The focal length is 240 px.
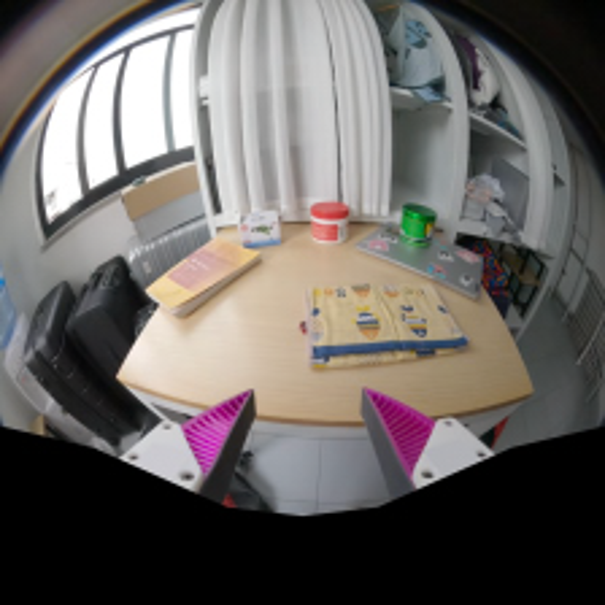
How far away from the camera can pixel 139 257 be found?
743 millimetres

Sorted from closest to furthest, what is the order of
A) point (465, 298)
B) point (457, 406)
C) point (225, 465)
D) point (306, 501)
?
point (225, 465) < point (457, 406) < point (465, 298) < point (306, 501)

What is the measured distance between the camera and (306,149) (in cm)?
53.8

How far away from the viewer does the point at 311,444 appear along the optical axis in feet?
2.808

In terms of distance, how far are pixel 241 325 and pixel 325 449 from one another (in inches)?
29.53

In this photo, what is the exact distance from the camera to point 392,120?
891 mm

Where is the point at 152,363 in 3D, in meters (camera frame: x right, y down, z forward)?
(-0.249, 0.102, 0.324)

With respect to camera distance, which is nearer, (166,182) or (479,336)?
(479,336)

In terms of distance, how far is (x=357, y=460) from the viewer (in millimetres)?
779

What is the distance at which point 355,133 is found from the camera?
462 millimetres

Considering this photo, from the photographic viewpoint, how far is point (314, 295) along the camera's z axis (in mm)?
429

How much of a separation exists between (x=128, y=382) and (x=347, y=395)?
34.6 cm

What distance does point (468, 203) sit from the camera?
592 millimetres

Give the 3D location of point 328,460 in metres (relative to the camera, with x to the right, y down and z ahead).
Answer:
(0.102, 0.641, 0.793)

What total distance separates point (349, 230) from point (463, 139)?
1.606 feet

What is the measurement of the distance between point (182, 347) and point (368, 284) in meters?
0.356

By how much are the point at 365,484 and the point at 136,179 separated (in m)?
1.758

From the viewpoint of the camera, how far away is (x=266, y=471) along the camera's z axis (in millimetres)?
766

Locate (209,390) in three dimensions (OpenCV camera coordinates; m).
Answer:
(-0.128, 0.121, 0.291)

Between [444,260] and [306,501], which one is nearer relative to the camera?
[444,260]

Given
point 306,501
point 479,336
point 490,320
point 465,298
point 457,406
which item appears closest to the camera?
point 457,406

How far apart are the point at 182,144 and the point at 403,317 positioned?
4.234 feet

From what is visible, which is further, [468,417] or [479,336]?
[479,336]
